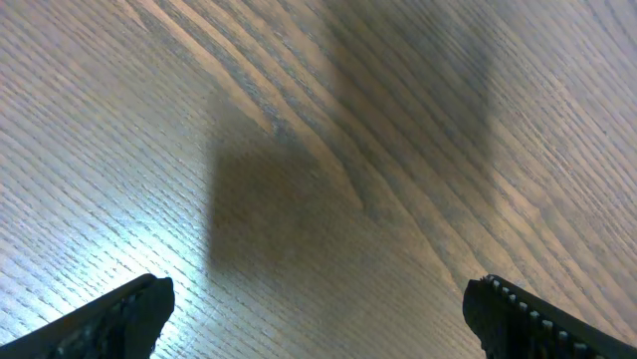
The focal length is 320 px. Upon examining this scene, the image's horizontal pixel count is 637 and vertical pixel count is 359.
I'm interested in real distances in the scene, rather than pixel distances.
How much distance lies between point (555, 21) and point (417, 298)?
0.626 ft

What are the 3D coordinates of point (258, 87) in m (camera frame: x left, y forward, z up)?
(0.031, 0.162, 0.046)

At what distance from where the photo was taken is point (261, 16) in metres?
0.163

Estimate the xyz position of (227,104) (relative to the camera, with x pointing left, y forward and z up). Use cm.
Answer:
(4.6, 15.9, 3.7)

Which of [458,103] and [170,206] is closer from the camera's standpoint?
[170,206]

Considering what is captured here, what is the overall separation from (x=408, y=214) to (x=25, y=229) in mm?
182

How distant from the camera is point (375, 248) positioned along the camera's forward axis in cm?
17.4

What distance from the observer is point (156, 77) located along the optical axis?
152 mm

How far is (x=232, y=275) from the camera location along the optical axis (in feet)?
0.521

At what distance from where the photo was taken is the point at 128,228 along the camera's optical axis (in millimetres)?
149

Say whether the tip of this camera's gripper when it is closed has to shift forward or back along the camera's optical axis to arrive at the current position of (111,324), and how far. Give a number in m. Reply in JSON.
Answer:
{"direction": "back", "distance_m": 0.025}

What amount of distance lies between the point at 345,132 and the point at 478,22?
0.347 ft

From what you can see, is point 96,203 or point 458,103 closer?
point 96,203

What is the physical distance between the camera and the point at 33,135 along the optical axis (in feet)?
0.462

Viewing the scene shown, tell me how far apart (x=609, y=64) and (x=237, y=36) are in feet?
0.772

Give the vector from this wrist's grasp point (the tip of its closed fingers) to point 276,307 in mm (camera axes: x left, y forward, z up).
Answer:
(22, 68, -31)

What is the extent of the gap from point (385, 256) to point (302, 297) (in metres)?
0.050

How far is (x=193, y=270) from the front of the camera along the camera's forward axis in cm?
15.5

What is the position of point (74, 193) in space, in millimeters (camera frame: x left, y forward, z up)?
(111, 144, -6)

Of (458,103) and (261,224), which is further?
(458,103)

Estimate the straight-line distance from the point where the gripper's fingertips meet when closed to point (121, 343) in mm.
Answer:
51

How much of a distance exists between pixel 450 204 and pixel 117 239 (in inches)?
6.77

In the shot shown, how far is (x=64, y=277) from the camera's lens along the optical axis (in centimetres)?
14.3

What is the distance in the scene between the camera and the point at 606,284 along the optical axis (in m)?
0.208

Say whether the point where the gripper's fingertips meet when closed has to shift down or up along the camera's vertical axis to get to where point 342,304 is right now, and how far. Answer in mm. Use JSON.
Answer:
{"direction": "down", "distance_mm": 32}
